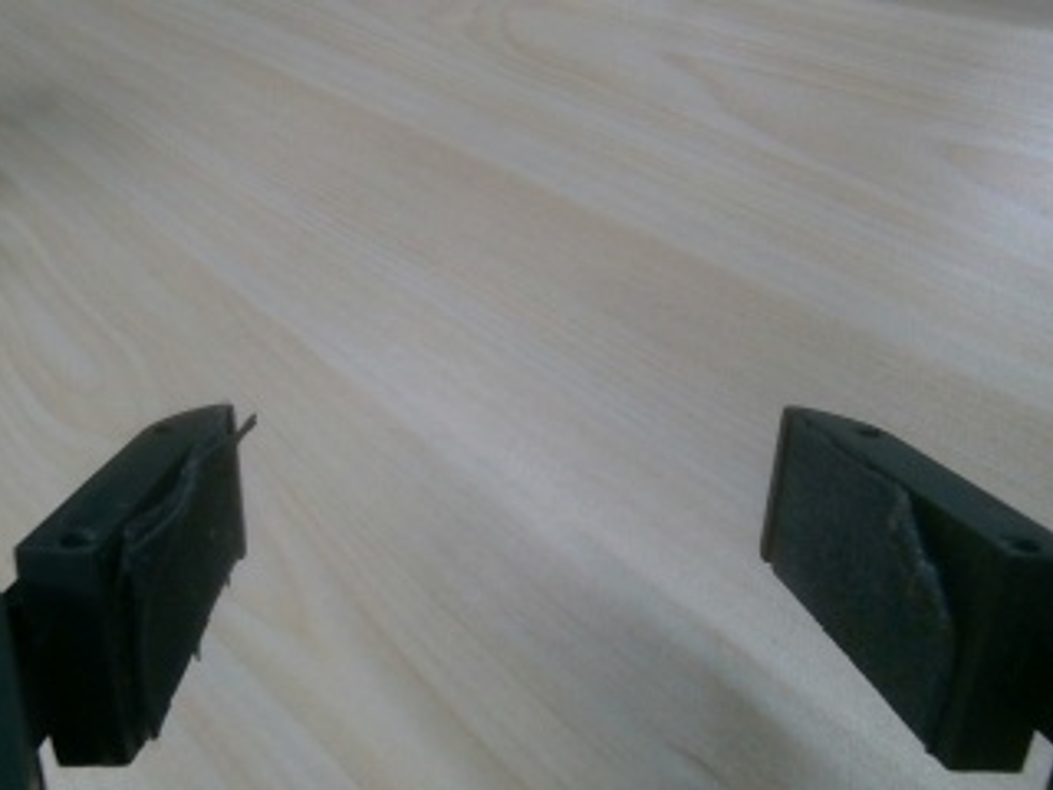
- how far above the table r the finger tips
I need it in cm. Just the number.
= 3.9
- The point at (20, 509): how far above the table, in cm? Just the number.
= 0.0
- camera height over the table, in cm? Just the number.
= 13.4
